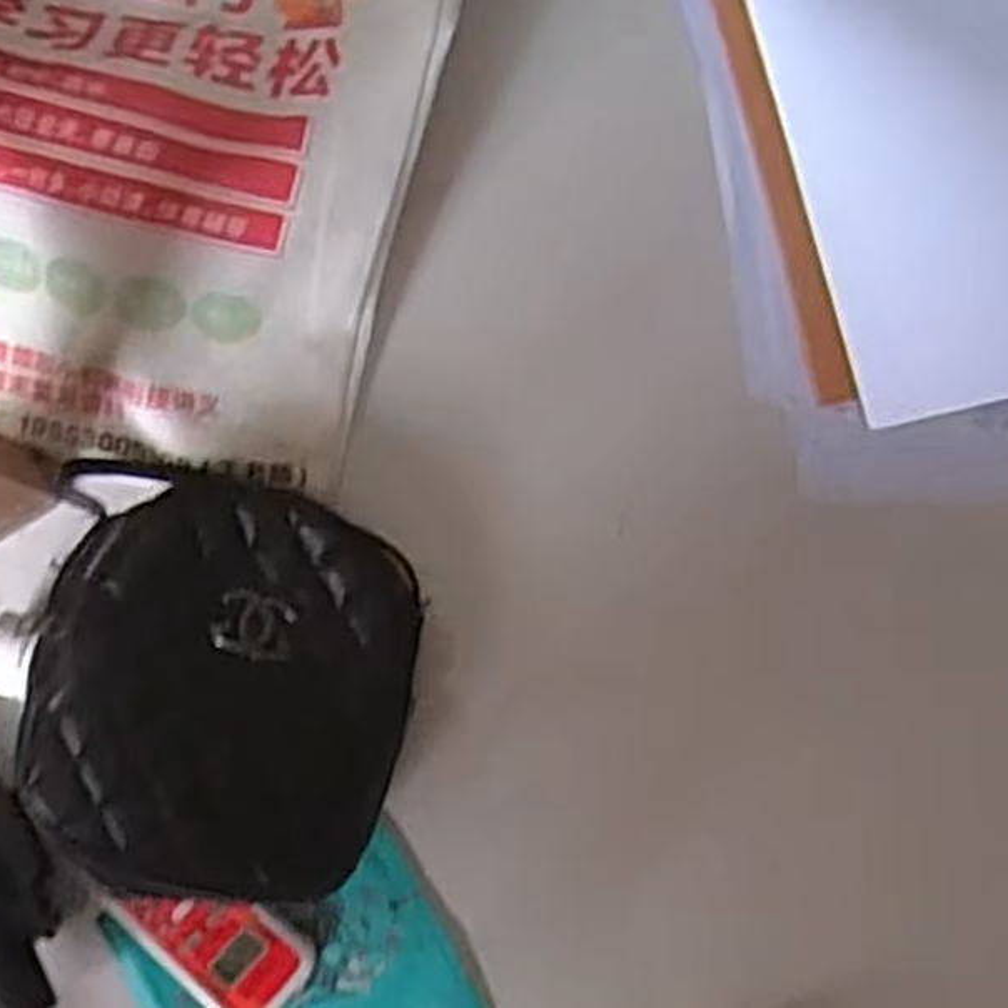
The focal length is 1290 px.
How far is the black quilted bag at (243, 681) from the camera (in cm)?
61.4
